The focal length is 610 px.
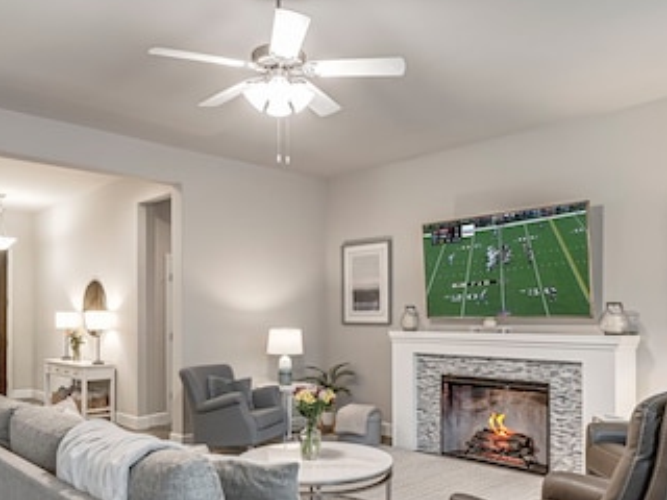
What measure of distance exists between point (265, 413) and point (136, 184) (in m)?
3.33

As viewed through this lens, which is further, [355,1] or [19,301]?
[19,301]

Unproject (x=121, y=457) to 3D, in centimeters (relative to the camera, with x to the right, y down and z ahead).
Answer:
(-66, 65, 183)

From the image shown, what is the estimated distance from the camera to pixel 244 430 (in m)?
4.70

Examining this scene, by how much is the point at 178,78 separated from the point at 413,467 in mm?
3448

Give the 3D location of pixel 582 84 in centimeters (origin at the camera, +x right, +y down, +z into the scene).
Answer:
(169, -110, 423)

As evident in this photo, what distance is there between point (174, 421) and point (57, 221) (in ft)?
14.1

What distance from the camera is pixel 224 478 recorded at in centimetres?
197

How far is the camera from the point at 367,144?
5.67 meters

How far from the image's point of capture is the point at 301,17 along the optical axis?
2.59m

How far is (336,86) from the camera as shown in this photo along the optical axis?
4.25 meters

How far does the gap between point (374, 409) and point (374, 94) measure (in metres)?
2.85

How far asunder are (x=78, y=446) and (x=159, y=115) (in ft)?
11.1

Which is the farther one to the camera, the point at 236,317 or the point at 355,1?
the point at 236,317

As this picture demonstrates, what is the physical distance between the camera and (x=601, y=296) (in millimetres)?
4757

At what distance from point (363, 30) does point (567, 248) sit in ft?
8.11

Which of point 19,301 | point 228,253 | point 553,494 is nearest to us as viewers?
point 553,494

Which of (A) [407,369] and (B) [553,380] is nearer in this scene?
(B) [553,380]

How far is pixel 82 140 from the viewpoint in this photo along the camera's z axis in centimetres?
517

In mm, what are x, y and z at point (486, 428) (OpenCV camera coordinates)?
(1345, 1573, 5151)

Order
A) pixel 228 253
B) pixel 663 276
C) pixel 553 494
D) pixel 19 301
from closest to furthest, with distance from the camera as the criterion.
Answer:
pixel 553 494, pixel 663 276, pixel 228 253, pixel 19 301

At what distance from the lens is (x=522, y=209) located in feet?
17.1

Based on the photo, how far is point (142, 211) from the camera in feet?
22.9
